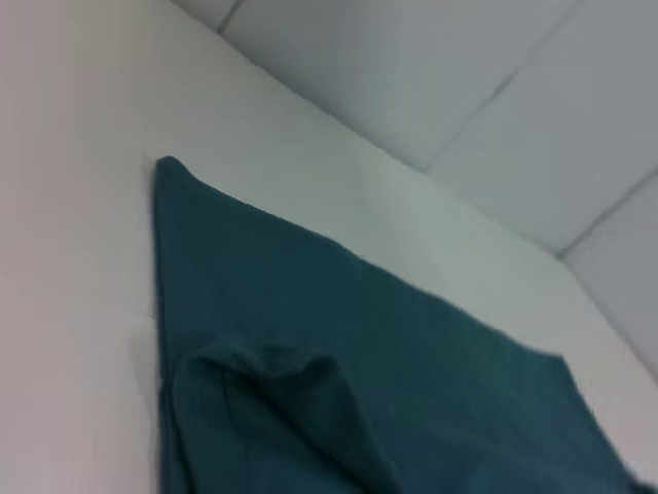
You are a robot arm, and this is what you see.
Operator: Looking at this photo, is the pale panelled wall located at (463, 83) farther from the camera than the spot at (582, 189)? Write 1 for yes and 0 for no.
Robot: 0
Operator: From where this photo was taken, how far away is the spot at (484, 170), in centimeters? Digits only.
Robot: 104
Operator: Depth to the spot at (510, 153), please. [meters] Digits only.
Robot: 1.03
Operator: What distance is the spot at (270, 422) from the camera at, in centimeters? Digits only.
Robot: 35
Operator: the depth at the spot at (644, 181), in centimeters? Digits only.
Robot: 112
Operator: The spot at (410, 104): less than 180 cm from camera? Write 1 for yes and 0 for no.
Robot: 1
